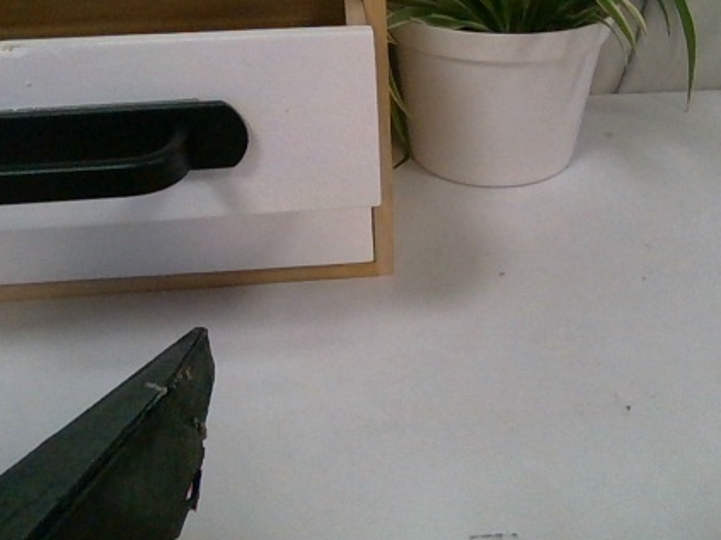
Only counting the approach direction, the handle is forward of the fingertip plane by 155 mm.
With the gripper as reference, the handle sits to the left.
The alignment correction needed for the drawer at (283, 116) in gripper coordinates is 64 mm left and 40 mm down.
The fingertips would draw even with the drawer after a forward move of 174 mm.
